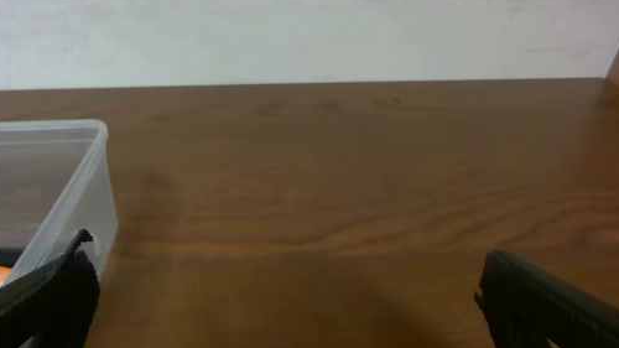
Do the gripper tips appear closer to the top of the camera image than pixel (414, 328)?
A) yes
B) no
A)

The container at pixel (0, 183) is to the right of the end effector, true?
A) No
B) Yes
A)

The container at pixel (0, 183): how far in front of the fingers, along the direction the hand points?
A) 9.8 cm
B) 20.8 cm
B)

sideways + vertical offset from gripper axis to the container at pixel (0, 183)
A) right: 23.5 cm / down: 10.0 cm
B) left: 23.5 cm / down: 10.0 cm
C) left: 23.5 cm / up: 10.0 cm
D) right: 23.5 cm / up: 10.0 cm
B)

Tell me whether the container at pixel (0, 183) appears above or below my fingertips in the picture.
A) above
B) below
A)

